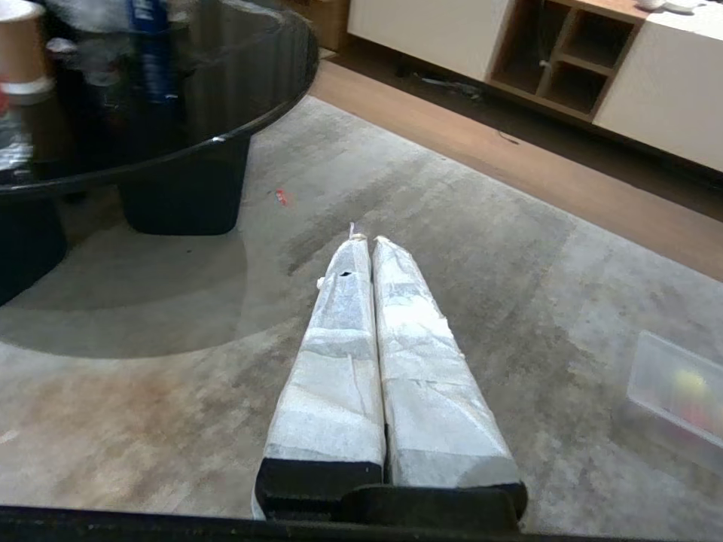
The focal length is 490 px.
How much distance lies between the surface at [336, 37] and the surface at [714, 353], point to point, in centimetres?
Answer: 164.9 centimetres.
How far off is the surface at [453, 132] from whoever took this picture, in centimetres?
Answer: 156.7 centimetres.
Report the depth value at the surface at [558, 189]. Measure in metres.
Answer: 1.429 metres.
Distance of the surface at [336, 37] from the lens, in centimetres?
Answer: 195.5 centimetres.
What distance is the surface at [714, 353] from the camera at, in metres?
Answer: 1.045 metres.
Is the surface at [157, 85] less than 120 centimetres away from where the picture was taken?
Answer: Yes.
